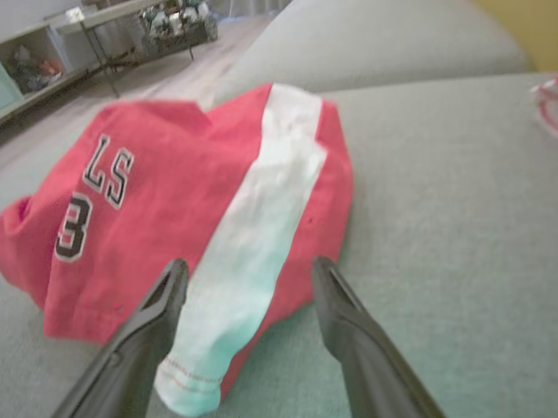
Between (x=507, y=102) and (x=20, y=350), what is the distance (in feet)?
1.41

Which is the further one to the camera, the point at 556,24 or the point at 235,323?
the point at 556,24

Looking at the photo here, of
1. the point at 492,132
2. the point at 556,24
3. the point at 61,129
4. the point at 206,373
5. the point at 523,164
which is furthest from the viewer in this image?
the point at 61,129

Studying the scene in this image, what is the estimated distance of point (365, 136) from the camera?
0.924 ft

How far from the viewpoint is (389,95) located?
1.145 feet

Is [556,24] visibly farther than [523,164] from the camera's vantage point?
Yes

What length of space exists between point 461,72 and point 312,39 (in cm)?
28.4

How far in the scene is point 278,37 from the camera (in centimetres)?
74.9

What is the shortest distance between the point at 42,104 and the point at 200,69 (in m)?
1.37

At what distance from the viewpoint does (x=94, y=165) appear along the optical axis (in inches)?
5.64

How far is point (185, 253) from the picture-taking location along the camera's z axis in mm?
141

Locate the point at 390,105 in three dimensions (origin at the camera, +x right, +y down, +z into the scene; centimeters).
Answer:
(10.8, -10.0, 32.7)

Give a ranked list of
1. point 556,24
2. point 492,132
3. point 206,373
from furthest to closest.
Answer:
point 556,24, point 492,132, point 206,373

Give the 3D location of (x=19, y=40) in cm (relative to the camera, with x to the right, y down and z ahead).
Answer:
(-183.3, -120.8, 206.9)

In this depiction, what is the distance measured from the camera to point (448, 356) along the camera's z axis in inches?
5.45

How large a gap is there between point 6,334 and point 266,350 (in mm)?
193

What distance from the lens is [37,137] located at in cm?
174.0

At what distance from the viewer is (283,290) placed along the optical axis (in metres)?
0.15

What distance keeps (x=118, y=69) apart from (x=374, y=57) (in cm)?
290.5

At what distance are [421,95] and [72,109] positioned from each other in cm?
239.0

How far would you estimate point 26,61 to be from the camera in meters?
2.11

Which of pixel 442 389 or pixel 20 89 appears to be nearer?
pixel 442 389

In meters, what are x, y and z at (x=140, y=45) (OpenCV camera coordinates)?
(-1.341, -1.580, 3.015)
